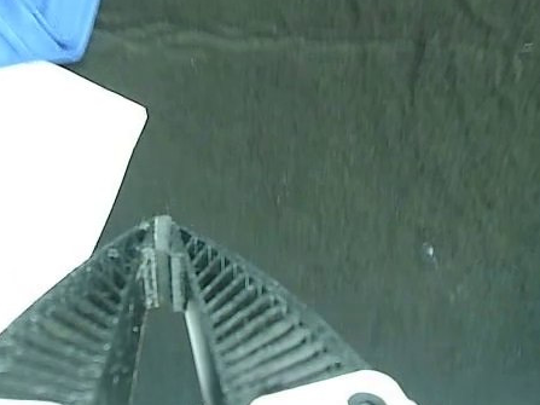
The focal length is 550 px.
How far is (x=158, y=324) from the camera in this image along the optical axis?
0.315 metres

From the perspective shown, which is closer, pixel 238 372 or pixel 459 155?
pixel 238 372

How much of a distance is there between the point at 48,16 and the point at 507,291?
0.292 m

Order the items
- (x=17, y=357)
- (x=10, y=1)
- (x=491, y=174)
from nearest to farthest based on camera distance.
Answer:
(x=17, y=357) < (x=10, y=1) < (x=491, y=174)

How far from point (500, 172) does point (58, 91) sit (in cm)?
23.6

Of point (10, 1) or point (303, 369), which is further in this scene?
point (10, 1)

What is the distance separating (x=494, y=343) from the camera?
0.353 m

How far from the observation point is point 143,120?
0.865 ft

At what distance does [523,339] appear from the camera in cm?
35.4

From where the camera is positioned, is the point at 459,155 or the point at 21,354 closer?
the point at 21,354

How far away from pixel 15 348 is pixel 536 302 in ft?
1.070

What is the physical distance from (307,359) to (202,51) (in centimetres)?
20.3

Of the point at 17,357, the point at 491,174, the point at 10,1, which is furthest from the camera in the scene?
the point at 491,174

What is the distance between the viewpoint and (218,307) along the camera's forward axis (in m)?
0.104

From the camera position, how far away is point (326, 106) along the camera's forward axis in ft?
0.935

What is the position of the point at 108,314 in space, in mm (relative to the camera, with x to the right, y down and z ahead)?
(-29, 20, 98)

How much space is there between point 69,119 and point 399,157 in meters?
0.172

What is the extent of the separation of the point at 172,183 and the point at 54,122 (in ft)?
0.220

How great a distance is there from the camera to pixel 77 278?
0.354 feet

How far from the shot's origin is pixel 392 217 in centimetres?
31.3

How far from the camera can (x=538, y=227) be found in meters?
0.328

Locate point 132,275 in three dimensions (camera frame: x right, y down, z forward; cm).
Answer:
(-2.8, 1.5, 11.2)

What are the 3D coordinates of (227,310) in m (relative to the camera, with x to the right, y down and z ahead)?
(-0.008, 0.020, 0.104)
